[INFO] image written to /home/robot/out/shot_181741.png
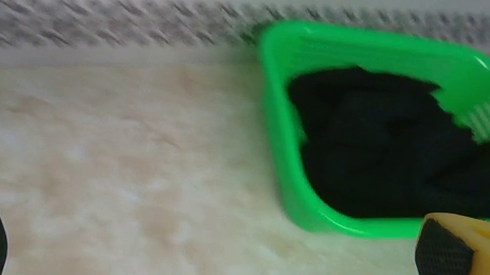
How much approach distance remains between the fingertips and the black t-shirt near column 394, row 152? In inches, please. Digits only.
11.5

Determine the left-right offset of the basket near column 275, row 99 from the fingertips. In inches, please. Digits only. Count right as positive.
+2.6

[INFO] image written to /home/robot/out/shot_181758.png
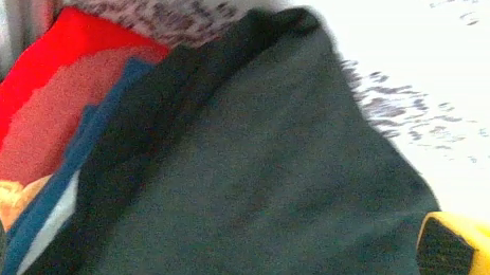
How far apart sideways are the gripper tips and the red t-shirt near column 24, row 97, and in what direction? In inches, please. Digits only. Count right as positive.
-4.8

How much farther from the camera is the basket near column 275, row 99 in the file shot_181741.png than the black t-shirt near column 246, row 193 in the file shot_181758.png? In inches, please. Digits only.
8.9

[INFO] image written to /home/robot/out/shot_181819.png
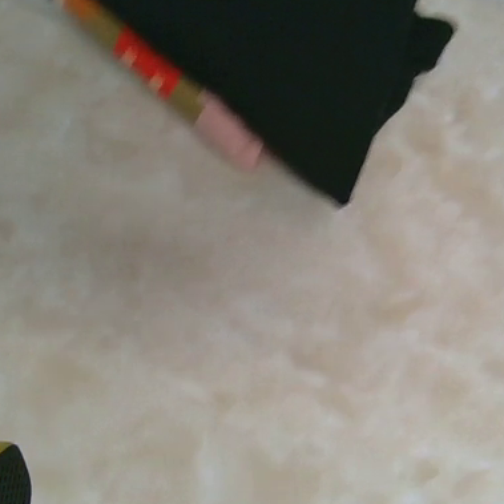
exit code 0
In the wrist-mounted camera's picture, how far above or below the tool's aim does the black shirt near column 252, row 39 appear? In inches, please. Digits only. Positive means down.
-2.6

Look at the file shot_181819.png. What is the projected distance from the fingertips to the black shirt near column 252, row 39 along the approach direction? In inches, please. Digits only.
10.4

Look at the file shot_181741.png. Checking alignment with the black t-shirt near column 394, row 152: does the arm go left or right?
right

